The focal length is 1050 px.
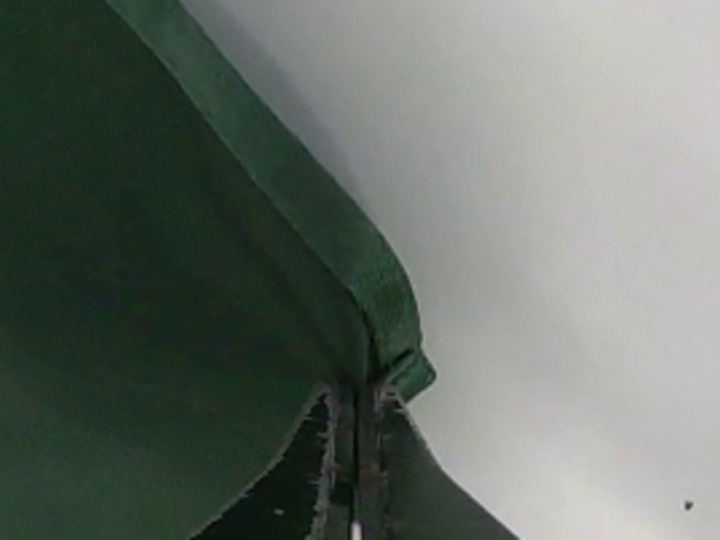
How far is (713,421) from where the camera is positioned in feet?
0.590

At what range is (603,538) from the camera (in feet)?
0.629

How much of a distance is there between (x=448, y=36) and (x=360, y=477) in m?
0.075

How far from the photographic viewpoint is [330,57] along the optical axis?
162 millimetres

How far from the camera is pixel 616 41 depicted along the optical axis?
0.514ft

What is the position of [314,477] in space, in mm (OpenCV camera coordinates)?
(-5, 22, 110)

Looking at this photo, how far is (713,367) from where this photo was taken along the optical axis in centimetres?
17.6

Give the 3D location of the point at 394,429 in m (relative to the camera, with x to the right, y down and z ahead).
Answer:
(0.004, 0.019, 0.128)

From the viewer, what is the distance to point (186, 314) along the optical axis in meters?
0.176

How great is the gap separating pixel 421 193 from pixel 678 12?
4.7 cm

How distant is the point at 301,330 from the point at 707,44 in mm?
78

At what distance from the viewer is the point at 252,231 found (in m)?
0.170

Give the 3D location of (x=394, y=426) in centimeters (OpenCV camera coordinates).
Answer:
(0.4, 1.9, 12.9)

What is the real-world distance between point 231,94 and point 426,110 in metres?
0.030

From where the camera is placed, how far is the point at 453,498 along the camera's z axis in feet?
0.341

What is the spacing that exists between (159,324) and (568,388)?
0.070m

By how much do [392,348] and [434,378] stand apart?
0.011 m

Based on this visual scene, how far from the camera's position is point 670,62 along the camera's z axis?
15.7 centimetres
